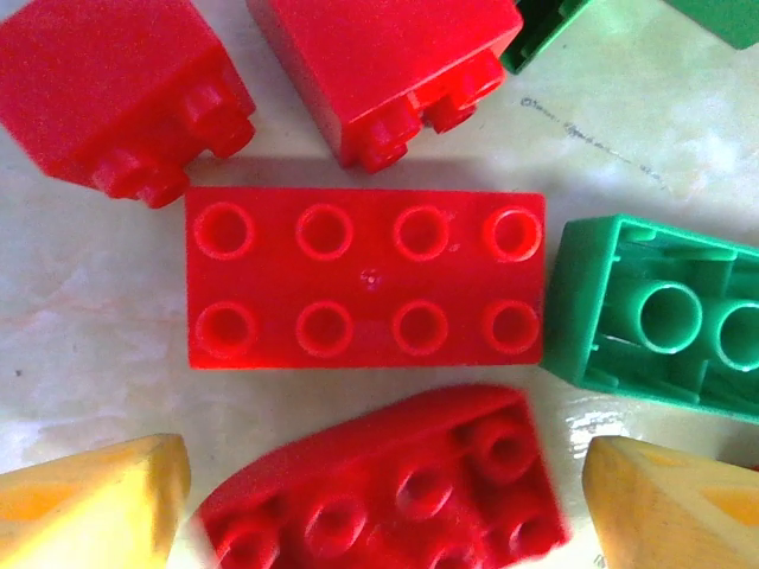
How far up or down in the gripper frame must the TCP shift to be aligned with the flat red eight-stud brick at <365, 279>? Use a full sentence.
From the hand camera's perspective, the flat red eight-stud brick at <365, 279> is offset from the gripper centerline by 35 millimetres up.
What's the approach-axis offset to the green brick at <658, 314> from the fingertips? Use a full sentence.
Along the tool axis, the green brick at <658, 314> sits beyond the tool tip by 7 millimetres.
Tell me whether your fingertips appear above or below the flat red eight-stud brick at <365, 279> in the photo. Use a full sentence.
The fingertips appear below the flat red eight-stud brick at <365, 279> in the photo.
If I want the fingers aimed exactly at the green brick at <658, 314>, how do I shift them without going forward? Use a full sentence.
In its own frame, the gripper should go toward the green brick at <658, 314> by 53 millimetres right and 24 millimetres up.
